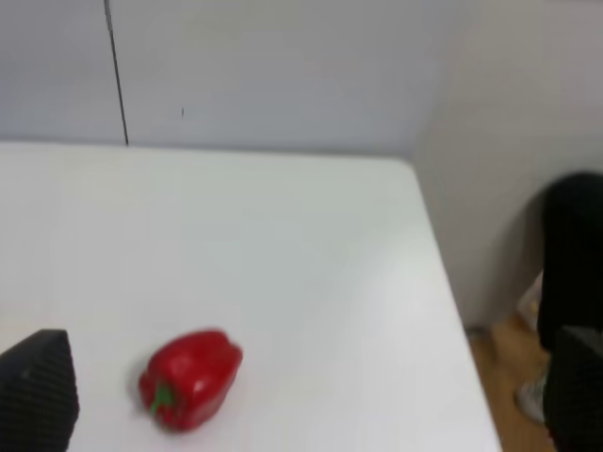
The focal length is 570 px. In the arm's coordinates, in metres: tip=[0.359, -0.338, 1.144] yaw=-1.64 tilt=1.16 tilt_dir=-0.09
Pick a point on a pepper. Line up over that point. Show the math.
Pepper: pixel (190, 379)
Spot straight below the gripper: below the image
Offset right in the image ≈ -0.082 m
Offset up in the image ≈ 0.186 m
Image right, in the arm's axes = (cos(yaw), sin(yaw)) = (cos(-1.64), sin(-1.64)) = (-0.069, -0.998)
Image up, in the arm's axes = (-sin(yaw), cos(yaw)) = (0.998, -0.069)
Move = offset right × image right + offset up × image up = -0.082 × (-0.069, -0.998) + 0.186 × (0.998, -0.069) = (0.191, 0.069) m
Target = tip + move = (0.359, -0.338) + (0.191, 0.069) = (0.550, -0.269) m
Distance to move = √(0.191² + 0.069²) = 0.203 m
Lined up before moving (within 0.02 m)? 0.203 ≥ 0.02, so no
